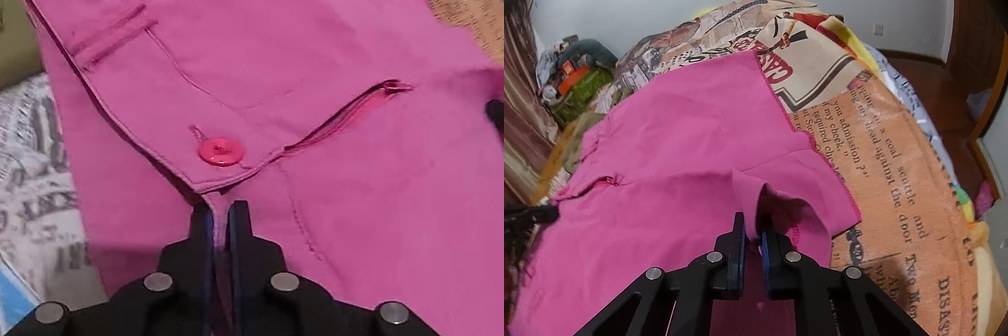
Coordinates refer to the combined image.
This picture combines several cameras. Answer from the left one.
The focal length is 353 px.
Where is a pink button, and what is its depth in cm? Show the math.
Pixel: (220, 153)
Edge pixels: (197, 152), (244, 152)
Size in pixels = 244 - 197 = 47 px
Real size ~ 1.7 cm
Distance = focal length * real size / size in pixels = 353 * 1.7 / 47 = 12.8 cm
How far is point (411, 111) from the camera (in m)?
0.163
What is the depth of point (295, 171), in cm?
13.1
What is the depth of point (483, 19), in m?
0.280
